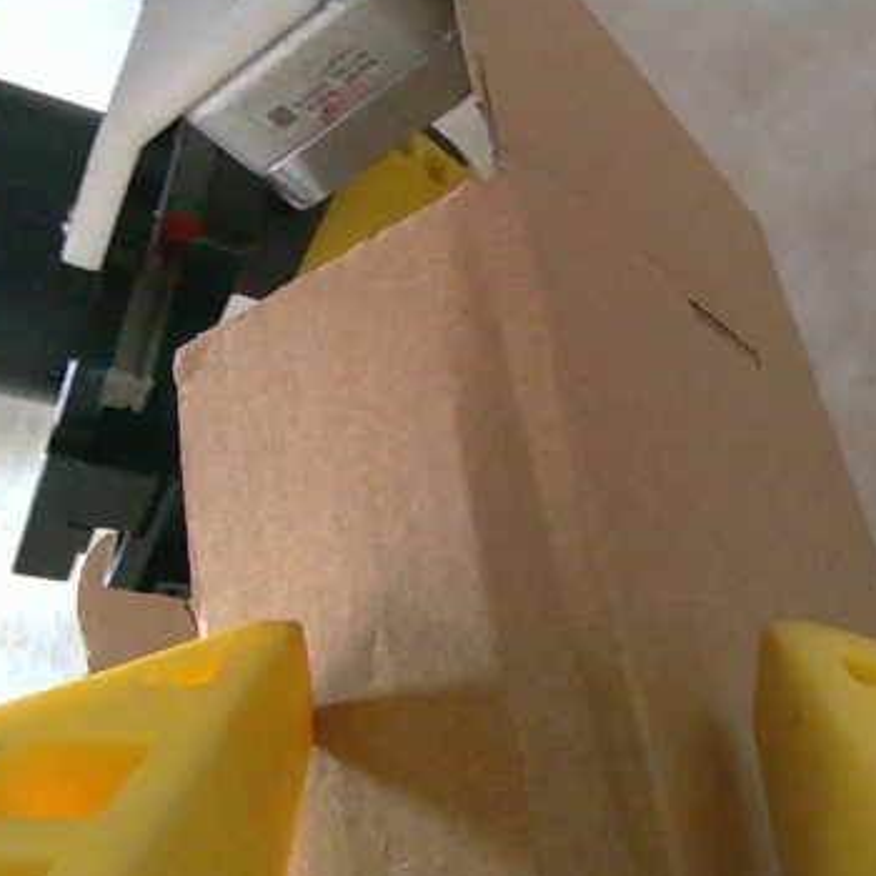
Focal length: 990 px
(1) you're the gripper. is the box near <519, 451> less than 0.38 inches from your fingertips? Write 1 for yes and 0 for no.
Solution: 0
